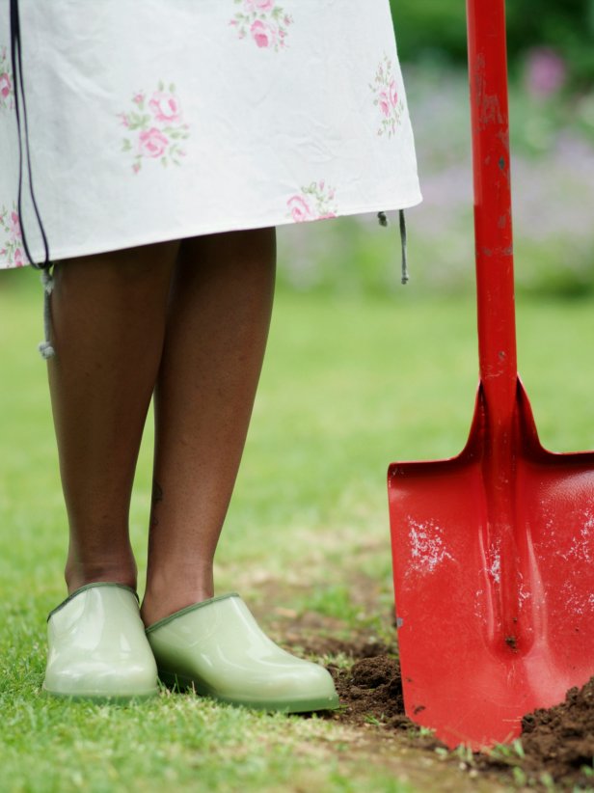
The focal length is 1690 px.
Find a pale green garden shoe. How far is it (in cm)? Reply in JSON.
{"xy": [235, 660], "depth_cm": 153.7}
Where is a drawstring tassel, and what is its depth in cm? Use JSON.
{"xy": [47, 292], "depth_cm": 153.8}
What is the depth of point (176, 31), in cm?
145.9
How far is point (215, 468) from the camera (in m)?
1.588
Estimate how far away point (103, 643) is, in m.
1.536
